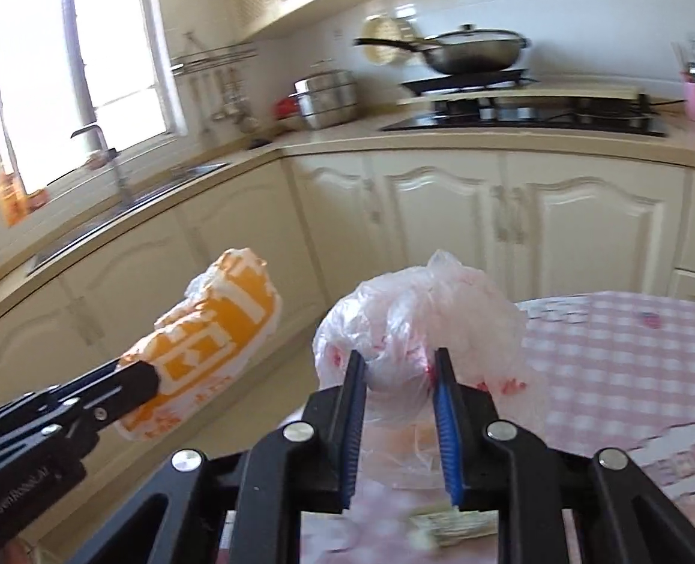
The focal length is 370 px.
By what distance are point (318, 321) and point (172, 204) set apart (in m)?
0.779

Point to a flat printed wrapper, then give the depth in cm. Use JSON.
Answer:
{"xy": [455, 521], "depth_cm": 18.1}

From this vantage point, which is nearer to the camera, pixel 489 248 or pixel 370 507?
pixel 370 507

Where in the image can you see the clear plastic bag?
(421,323)

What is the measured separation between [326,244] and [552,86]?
3.033 feet

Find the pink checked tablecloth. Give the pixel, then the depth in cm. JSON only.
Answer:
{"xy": [662, 383], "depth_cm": 20.0}

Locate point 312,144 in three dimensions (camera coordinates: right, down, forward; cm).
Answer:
(-11.5, -42.5, 109.9)

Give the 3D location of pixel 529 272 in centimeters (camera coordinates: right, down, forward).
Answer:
(43.0, -2.1, 80.8)

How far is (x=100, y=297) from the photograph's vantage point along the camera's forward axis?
2.937ft

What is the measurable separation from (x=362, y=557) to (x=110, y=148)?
4.890ft

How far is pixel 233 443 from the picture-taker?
1140mm

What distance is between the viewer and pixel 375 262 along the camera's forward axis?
3.953 feet

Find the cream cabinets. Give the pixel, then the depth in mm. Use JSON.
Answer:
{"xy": [589, 228], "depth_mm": 639}

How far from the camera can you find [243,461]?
0.076m

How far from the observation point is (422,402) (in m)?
0.127

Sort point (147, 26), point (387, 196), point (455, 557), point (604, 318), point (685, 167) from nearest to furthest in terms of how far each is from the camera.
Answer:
point (455, 557), point (604, 318), point (685, 167), point (387, 196), point (147, 26)

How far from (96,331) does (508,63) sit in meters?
1.403

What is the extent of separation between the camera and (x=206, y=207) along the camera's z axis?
3.571 feet

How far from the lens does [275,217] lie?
128.3cm

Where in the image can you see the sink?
(152, 191)

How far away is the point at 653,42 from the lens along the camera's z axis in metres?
0.627
